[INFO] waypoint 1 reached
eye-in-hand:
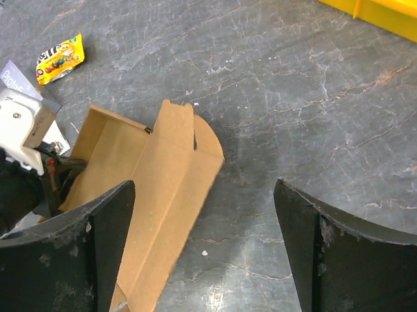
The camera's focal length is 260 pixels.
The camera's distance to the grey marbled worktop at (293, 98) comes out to 12.4 inches.
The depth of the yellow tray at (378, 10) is 10.5 inches.
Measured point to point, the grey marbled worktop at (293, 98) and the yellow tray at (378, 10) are 4.8 inches apart.
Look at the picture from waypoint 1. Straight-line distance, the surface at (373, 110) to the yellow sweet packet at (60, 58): 20.4 inches.
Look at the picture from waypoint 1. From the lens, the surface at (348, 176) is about 10.8 inches away.
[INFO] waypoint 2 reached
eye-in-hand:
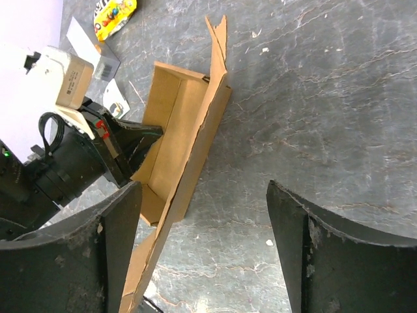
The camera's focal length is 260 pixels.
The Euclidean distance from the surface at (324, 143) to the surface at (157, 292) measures 12.1 inches.
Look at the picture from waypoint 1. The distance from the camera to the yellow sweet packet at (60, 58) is 18.7 inches.
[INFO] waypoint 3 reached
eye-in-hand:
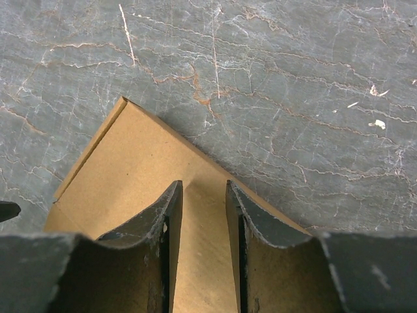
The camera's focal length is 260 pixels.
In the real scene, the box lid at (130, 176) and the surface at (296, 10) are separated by 7.3 inches, point to point.
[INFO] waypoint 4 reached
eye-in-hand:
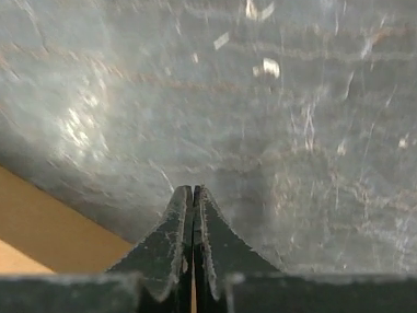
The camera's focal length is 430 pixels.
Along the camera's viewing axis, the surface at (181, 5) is 6.9 inches out.
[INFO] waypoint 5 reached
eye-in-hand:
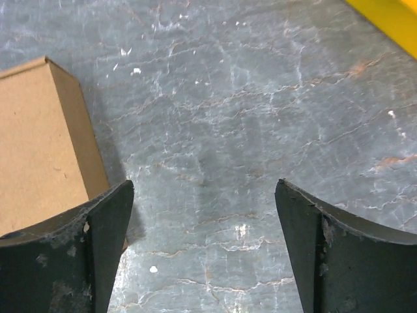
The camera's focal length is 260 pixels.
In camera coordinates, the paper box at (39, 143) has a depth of 8.2 inches.
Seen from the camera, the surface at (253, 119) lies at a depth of 10.3 inches.
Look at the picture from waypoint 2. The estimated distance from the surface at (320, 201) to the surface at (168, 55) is 11.3 inches.
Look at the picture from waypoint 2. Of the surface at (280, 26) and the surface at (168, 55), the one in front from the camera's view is the surface at (280, 26).
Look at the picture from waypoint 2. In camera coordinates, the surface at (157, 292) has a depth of 14.4 inches.
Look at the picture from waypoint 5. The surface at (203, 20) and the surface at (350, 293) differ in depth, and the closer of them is the surface at (350, 293).
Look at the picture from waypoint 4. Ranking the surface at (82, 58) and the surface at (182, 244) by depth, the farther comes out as the surface at (82, 58).
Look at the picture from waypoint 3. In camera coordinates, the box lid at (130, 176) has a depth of 6.8 inches.
